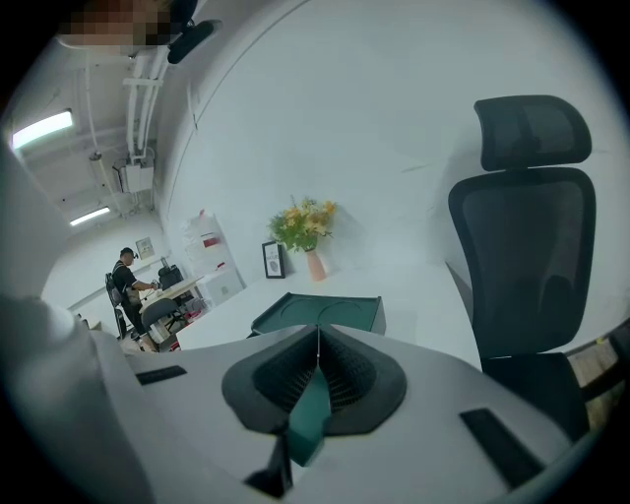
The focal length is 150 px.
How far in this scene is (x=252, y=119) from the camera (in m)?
0.577

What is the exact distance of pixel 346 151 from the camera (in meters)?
0.450

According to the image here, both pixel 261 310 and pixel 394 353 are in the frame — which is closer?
pixel 394 353

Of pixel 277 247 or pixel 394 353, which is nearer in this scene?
pixel 394 353

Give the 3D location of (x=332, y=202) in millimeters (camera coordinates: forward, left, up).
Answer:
(544, -62, 179)

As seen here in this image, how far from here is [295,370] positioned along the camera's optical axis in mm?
70

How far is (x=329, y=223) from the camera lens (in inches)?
22.94

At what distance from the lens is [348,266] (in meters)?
0.603

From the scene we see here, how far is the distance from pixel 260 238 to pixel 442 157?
0.892m

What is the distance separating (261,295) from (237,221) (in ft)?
1.801

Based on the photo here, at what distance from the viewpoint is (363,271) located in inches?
21.59

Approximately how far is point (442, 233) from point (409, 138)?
1.020ft

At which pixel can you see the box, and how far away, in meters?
(324, 311), 0.283 meters

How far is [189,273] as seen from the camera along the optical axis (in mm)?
2512

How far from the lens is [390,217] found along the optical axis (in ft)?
1.504

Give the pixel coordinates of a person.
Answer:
(127, 280)

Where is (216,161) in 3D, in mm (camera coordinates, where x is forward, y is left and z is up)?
(835, 695, 614)

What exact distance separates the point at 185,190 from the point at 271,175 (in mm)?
1469

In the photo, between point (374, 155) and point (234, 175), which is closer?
point (374, 155)
